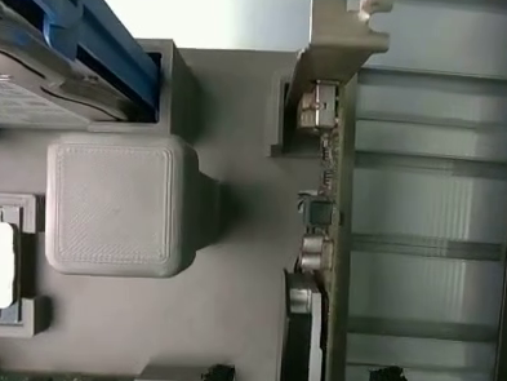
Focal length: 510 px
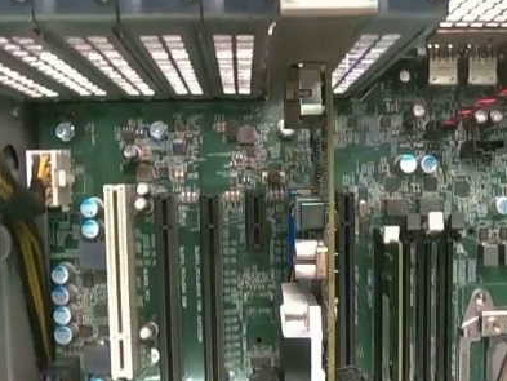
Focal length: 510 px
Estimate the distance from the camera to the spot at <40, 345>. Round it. 0.23 m
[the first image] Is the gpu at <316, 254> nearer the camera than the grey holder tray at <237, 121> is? yes
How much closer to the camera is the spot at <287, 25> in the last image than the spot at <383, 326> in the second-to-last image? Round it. 0.11 m
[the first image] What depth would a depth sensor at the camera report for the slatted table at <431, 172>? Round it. 0.24 m
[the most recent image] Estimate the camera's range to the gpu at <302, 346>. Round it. 0.13 m
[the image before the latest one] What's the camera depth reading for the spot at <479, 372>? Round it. 0.24 m
